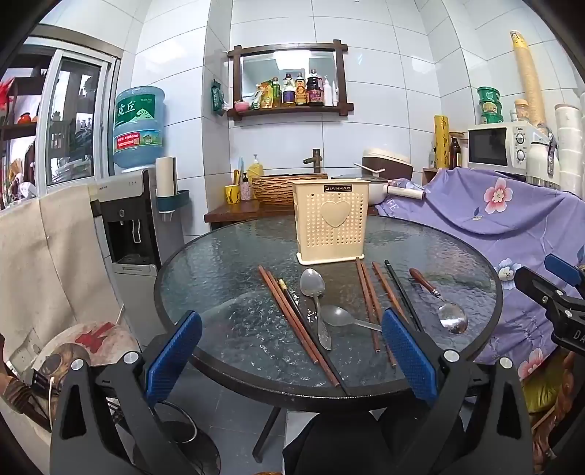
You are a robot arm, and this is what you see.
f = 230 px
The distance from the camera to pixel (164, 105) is 85.1 centimetres.
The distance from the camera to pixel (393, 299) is 28.8 centimetres.
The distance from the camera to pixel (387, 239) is 55.2 centimetres.
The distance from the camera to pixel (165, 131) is 90.5 centimetres.
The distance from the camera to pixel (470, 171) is 81.5 centimetres.
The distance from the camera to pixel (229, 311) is 29.2 centimetres.
